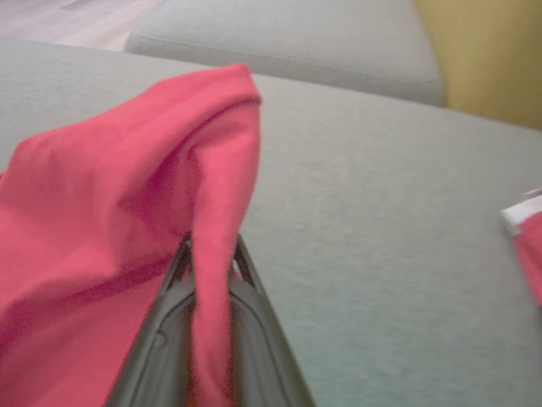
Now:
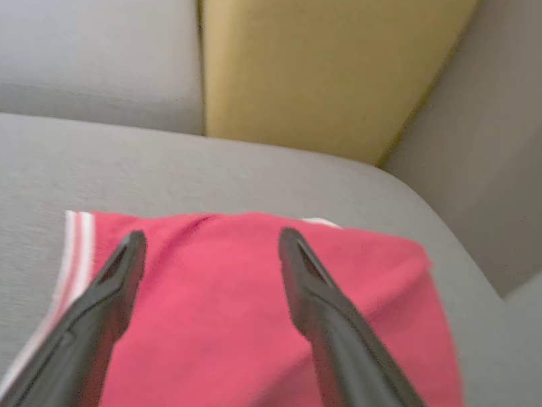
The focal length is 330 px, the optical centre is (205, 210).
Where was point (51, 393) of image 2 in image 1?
on the gripper
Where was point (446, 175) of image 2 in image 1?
out of view
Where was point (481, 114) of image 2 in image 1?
out of view
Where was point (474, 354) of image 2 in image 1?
out of view
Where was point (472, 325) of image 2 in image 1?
out of view
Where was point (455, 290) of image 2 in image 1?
out of view
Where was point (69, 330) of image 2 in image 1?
on the gripper
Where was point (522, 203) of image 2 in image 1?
out of view
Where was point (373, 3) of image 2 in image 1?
out of view
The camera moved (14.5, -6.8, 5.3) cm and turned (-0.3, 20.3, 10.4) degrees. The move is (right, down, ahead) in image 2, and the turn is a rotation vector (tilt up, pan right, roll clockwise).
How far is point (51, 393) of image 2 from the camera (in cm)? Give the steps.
Match in image 1: it moves with the camera, so can't triangulate
Estimated depth: about 5.8 cm
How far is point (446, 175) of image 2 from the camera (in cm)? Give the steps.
Match in image 1: out of view, so can't triangulate
Estimated depth: about 44.7 cm
